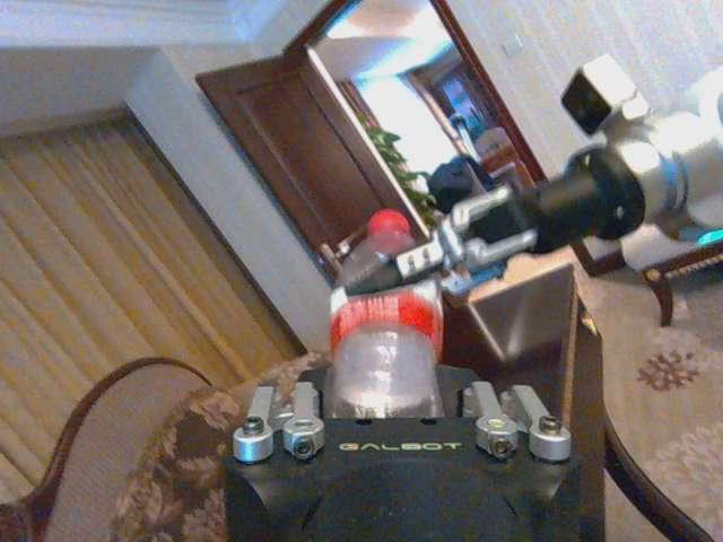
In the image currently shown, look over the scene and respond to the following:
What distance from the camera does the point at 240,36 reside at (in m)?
2.697

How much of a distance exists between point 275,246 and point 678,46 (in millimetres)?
2092

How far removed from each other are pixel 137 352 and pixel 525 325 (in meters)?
2.187

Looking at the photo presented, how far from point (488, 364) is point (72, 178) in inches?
103.26

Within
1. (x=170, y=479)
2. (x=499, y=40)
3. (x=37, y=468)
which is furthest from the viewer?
(x=499, y=40)

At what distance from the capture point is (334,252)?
7.732 ft

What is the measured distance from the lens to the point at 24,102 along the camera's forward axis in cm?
198.6

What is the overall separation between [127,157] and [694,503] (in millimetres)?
3153

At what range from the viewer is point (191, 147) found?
237.7cm

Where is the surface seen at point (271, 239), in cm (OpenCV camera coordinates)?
(-50.2, -20.3, 242.6)

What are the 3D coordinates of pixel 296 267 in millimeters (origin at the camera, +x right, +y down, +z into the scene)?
(-368, -55, 2438)

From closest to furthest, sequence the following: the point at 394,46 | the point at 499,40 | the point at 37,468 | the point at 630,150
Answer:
the point at 630,150 < the point at 37,468 < the point at 499,40 < the point at 394,46

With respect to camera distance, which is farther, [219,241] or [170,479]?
[219,241]

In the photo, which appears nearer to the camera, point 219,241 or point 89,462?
point 89,462

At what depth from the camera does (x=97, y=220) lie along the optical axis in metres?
2.468

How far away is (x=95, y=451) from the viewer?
1531 millimetres

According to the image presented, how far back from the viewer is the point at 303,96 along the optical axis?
259.4 cm

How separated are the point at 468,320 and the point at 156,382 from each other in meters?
1.403

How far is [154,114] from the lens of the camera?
2384mm

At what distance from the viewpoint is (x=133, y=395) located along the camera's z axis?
1.693 m

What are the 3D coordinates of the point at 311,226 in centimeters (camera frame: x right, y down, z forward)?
(-27.2, -26.3, 230.6)

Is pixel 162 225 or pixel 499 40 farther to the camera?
pixel 162 225

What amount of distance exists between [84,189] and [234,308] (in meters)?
1.102
